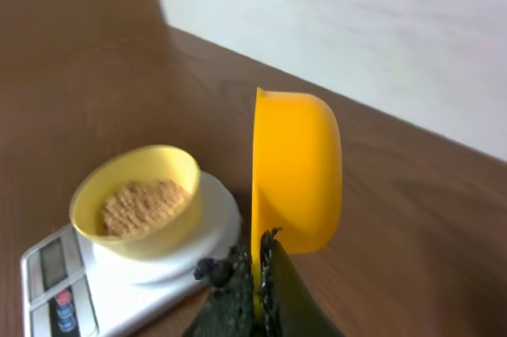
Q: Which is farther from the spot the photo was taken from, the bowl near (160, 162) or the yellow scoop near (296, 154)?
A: The bowl is further.
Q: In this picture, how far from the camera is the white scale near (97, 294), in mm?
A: The depth is 295 mm.
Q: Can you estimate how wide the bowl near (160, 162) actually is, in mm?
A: 122 mm wide.
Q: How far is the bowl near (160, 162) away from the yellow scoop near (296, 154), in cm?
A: 26.8 cm
